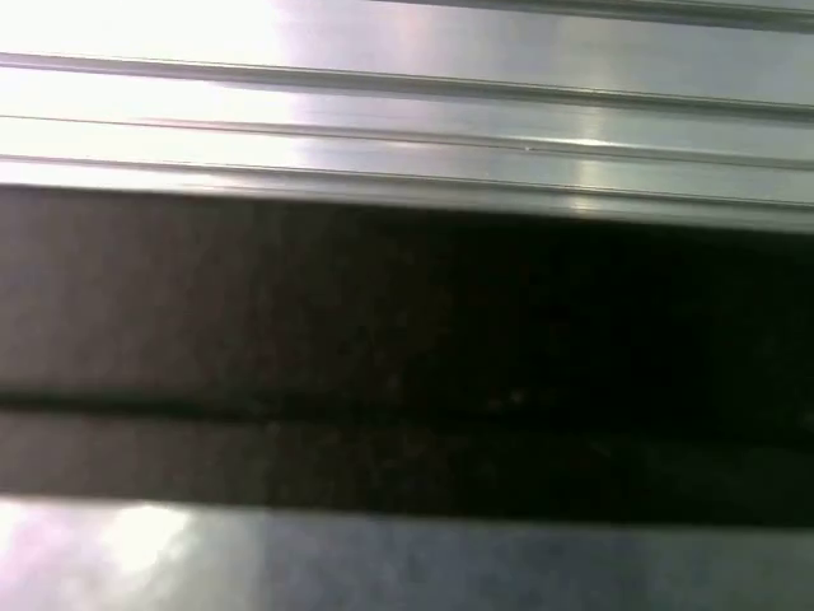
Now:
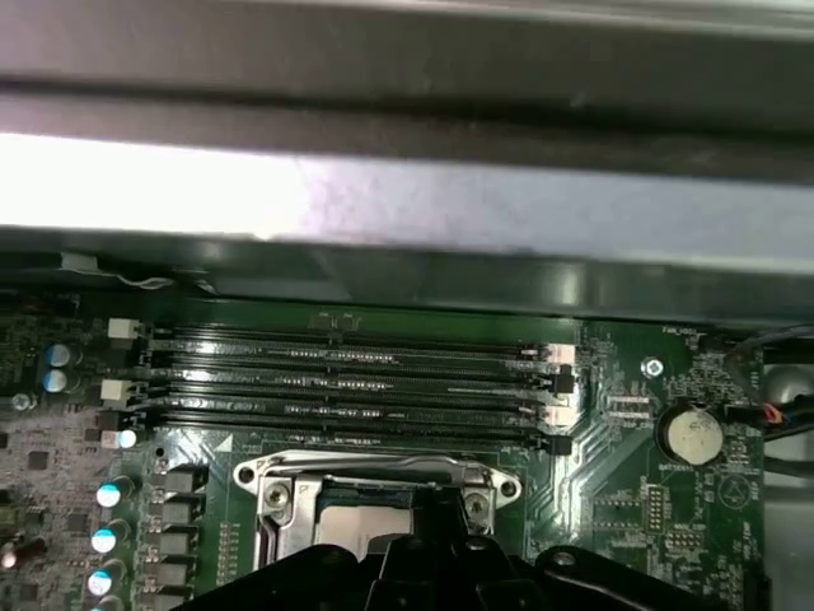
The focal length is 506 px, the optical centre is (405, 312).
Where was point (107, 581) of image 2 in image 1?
out of view
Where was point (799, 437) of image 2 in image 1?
out of view
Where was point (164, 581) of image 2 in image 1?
out of view
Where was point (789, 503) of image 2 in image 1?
out of view
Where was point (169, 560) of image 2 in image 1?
out of view
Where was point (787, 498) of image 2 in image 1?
out of view
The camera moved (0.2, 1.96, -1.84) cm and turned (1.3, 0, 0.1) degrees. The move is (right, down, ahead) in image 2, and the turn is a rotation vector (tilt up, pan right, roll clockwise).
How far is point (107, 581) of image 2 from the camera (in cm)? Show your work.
Match in image 1: out of view, so can't triangulate
Estimated depth ≈ 16.8 cm
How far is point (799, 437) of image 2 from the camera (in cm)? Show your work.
Match in image 1: out of view, so can't triangulate
Estimated depth ≈ 20.3 cm
